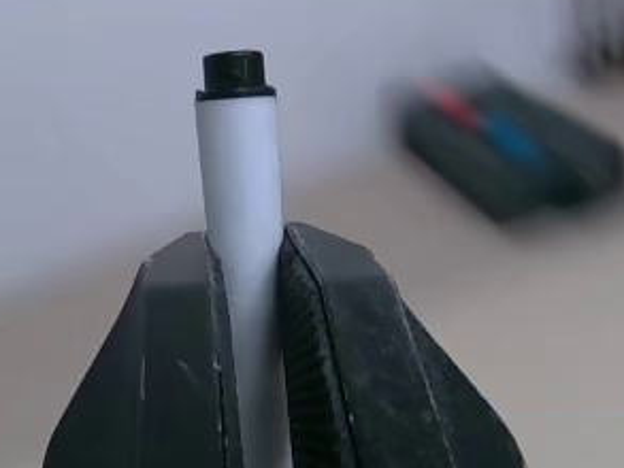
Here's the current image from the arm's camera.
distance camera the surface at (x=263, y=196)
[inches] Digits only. 3.7
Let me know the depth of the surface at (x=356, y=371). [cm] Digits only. 7.2
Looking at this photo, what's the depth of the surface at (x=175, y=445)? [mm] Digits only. 63
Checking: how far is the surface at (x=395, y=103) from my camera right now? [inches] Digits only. 28.0
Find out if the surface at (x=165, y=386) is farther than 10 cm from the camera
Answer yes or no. no
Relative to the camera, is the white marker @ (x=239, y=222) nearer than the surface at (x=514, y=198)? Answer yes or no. yes
